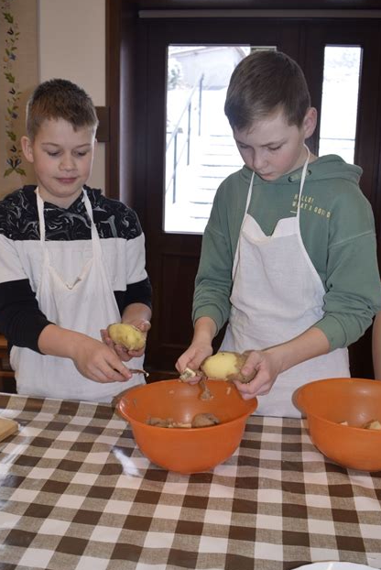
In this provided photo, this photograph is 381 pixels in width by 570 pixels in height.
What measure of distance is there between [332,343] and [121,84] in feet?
7.60

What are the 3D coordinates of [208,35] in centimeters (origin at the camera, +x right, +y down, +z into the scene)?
(10, -142, 341)

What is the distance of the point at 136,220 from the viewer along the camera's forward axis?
172cm

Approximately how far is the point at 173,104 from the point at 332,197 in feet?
7.77

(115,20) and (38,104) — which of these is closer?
(38,104)

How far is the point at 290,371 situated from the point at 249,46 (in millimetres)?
2432

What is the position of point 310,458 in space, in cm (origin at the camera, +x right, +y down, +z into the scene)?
(23, 34, 117)

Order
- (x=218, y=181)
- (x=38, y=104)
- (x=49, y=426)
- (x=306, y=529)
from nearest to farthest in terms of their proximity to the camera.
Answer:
(x=306, y=529), (x=49, y=426), (x=38, y=104), (x=218, y=181)

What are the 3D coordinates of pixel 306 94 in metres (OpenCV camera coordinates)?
(0.26, -0.42, 1.33)

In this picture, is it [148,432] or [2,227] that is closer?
[148,432]

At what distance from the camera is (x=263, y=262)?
152cm

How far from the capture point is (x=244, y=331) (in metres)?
1.60

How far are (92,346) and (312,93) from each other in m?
2.57

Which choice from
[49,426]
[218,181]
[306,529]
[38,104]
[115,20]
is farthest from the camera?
[218,181]

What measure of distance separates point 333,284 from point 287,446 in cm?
38

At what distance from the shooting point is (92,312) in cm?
164

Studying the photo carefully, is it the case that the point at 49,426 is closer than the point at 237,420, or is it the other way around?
the point at 237,420

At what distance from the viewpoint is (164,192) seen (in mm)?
3673

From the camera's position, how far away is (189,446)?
3.43 feet

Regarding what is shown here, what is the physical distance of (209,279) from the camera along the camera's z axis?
64.4 inches

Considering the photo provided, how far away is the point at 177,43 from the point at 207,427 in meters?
2.91

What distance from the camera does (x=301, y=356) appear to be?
1264 millimetres

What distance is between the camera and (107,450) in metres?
1.19
